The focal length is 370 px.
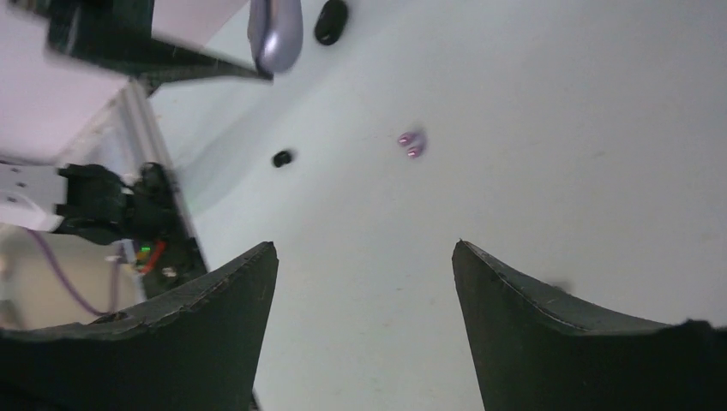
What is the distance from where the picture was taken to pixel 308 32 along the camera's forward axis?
524 mm

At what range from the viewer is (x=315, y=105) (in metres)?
0.490

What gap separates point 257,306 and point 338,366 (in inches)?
12.23

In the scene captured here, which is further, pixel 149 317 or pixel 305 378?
pixel 305 378

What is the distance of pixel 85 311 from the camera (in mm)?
591

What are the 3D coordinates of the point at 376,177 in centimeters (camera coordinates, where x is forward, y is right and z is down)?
(43.0, 1.2, -3.4)

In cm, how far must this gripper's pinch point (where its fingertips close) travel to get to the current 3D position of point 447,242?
24.7

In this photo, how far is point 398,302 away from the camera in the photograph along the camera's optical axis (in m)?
0.389

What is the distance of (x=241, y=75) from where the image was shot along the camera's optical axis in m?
0.230

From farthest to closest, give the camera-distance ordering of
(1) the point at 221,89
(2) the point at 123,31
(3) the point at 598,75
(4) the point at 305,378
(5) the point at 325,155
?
(1) the point at 221,89 > (5) the point at 325,155 > (4) the point at 305,378 > (3) the point at 598,75 > (2) the point at 123,31

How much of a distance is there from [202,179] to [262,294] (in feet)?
1.555

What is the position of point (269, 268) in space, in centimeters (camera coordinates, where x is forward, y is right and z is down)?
(13.8, -3.6, 2.3)

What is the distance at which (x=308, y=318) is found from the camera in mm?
428

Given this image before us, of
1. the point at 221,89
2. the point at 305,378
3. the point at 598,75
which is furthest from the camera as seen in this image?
the point at 221,89

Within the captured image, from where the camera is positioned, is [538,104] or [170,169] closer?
[538,104]

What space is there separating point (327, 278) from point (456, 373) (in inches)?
6.70

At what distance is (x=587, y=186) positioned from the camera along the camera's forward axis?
0.339 meters

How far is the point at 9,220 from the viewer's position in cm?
39.1

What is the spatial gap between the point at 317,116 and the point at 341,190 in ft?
0.366

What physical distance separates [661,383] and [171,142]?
66.8 centimetres

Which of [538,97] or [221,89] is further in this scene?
[221,89]

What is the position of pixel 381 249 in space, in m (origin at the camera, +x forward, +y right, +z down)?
(0.409, 0.017, 0.047)

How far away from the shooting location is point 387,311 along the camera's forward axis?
39.1 centimetres

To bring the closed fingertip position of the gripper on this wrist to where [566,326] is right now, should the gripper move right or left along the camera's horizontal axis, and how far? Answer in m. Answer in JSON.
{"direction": "right", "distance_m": 0.038}

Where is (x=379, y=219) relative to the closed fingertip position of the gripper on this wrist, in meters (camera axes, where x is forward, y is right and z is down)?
(0.268, 0.015, -0.003)

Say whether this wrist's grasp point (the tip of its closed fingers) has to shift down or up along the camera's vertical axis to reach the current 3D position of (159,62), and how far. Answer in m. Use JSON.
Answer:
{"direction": "up", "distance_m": 0.093}

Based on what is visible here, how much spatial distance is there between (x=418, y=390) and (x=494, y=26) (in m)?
0.396
